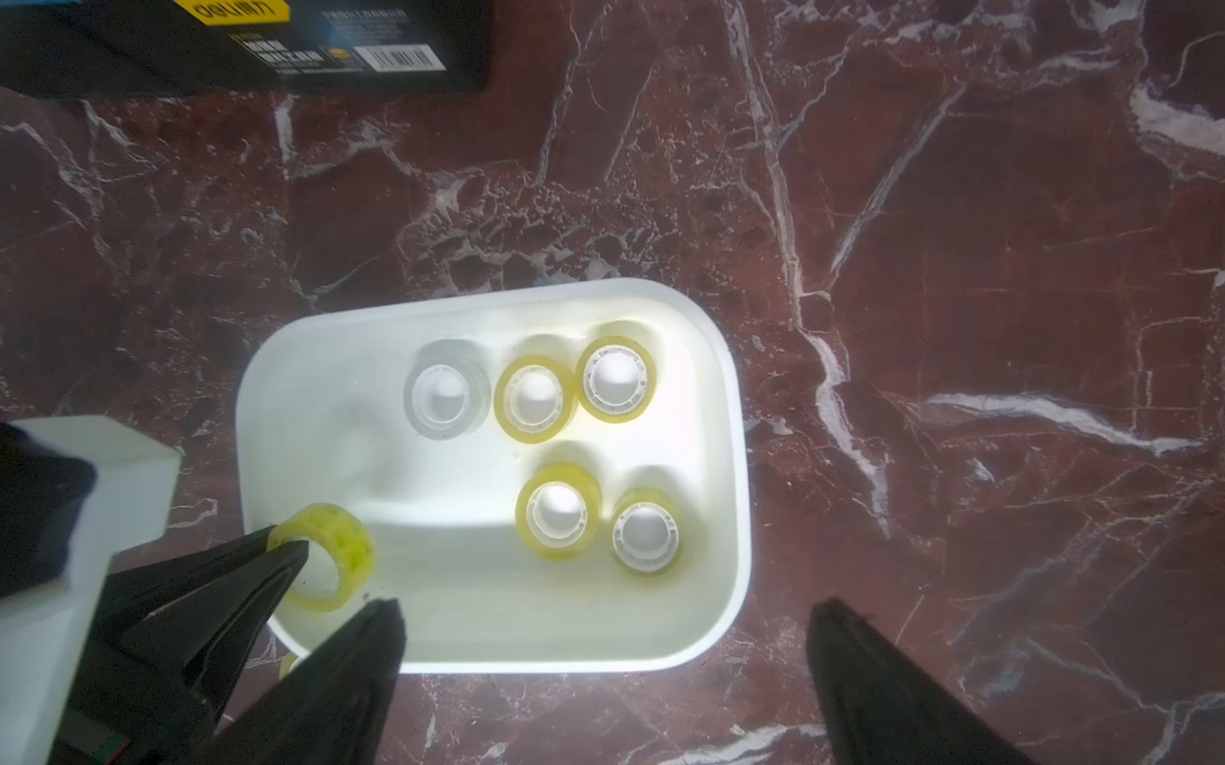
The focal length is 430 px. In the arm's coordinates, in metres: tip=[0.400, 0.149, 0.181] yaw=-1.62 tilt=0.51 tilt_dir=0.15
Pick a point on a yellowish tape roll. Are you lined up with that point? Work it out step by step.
Yellowish tape roll: pixel (614, 373)
Spot straight below the gripper: (634, 479)
Error right in the picture ≈ -0.011 m
Error up in the picture ≈ 0.058 m
Picture right, in the arm's axes = (cos(yaw), sin(yaw)) = (cos(-1.62), sin(-1.62)) = (-0.049, -0.999)
Picture up, in the arm's axes = (-sin(yaw), cos(yaw)) = (0.999, -0.049)
Move = error right * picture right + error up * picture up = -0.011 * (-0.049, -0.999) + 0.058 * (0.999, -0.049) = (0.058, 0.008) m
Goal = tip + move = (0.400, 0.149) + (0.058, 0.008) = (0.458, 0.157) m
Distance to move = sqrt(0.058^2 + 0.008^2) = 0.059 m
Lined up (within 0.02 m)? 0.059 >= 0.02, so no
